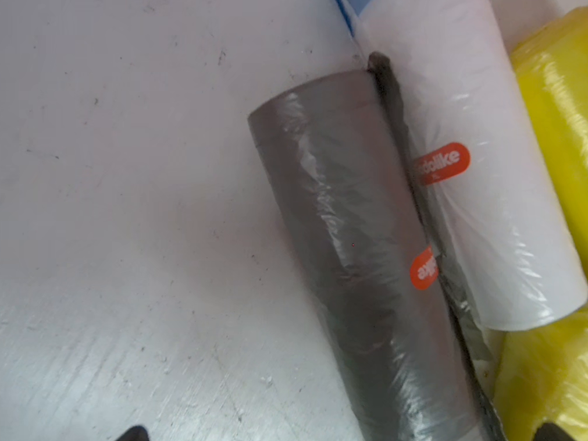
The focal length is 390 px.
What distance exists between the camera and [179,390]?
0.148 meters

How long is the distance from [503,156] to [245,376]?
119mm

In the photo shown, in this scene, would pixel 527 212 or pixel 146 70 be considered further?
pixel 146 70

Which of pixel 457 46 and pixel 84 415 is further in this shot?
pixel 84 415

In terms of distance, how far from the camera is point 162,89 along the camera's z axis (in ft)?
0.479

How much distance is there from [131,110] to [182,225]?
4.1cm

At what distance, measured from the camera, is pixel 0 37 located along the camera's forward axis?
13.9 centimetres

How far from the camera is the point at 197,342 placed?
14.9 cm

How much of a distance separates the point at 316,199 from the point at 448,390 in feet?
0.245

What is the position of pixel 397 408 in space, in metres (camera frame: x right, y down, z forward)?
(0.034, 0.058, 0.123)

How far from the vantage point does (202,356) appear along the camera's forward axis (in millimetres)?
149

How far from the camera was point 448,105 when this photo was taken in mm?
124

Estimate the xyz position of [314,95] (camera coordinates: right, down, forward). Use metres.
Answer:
(0.007, -0.035, 0.117)

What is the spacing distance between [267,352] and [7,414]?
3.40 inches

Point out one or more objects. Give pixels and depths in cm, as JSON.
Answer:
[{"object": "white tabletop", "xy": [49, 345], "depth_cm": 14.2}]

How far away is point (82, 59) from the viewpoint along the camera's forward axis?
0.142 m

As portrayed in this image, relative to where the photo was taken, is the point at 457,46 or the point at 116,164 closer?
the point at 457,46

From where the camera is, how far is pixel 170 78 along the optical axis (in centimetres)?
14.6
